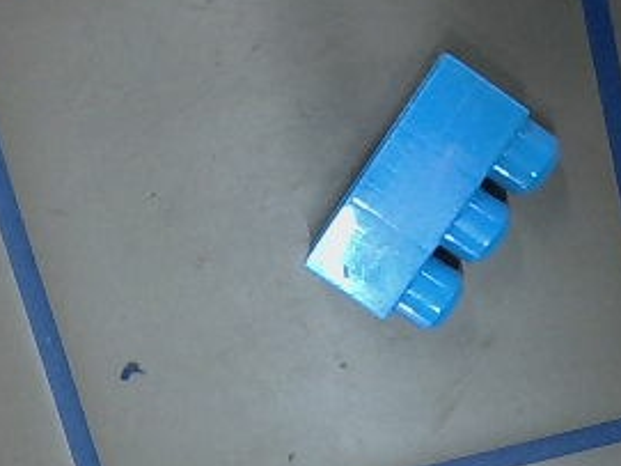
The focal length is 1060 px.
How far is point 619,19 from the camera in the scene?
39.8cm

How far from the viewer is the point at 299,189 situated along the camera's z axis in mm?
416

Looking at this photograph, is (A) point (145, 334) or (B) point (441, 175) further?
(A) point (145, 334)

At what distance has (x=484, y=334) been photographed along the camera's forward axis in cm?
42.1

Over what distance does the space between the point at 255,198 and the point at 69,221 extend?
72 mm

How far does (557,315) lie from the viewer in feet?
1.372

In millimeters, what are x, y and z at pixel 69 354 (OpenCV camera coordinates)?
(-94, 48, 433)

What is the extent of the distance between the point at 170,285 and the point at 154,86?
0.078 metres

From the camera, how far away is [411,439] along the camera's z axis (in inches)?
16.94

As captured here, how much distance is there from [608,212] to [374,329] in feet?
0.340

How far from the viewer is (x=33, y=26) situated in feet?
1.354

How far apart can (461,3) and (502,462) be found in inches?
7.28

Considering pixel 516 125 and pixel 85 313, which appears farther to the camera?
pixel 85 313

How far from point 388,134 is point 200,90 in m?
0.078

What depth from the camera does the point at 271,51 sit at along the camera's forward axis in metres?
0.408

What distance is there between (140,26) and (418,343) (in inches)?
6.40

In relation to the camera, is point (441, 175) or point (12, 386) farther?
point (12, 386)

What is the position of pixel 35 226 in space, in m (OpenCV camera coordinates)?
(-0.106, -0.003, 0.425)

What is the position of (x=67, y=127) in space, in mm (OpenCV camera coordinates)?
(-92, -40, 418)

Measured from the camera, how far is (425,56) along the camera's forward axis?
40.5 centimetres

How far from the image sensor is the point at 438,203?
38.2cm
